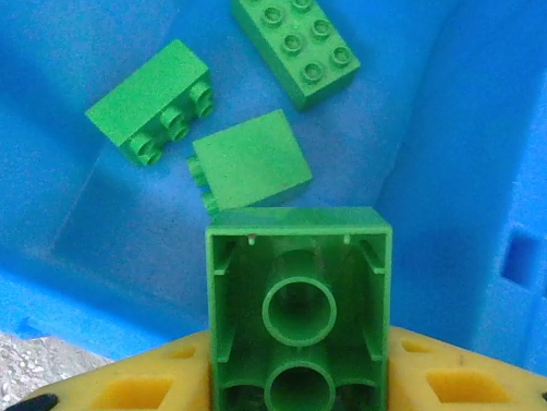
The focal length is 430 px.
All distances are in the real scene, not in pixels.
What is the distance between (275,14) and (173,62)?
0.177 ft

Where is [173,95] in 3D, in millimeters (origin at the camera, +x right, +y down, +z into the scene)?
(-39, -44, 168)

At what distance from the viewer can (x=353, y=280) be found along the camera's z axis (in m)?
0.084

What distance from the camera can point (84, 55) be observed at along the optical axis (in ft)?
0.515

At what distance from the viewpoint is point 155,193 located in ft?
0.629

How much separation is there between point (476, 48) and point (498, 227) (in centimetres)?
9.0

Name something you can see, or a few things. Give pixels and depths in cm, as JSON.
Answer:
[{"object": "blue bin", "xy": [44, 302], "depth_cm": 12.9}]

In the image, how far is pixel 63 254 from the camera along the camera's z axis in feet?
0.607

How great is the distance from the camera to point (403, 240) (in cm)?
14.6

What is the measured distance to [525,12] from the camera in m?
0.120

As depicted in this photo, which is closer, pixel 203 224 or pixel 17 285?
pixel 17 285

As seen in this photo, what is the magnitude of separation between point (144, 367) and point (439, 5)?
0.224 meters

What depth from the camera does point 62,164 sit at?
0.174 m

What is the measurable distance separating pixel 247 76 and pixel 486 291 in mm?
153

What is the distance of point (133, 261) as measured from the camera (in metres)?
0.186

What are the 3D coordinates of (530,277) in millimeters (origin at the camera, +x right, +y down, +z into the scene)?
(55, 15, 88)

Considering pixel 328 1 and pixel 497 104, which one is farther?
pixel 328 1

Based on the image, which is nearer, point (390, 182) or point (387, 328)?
point (387, 328)
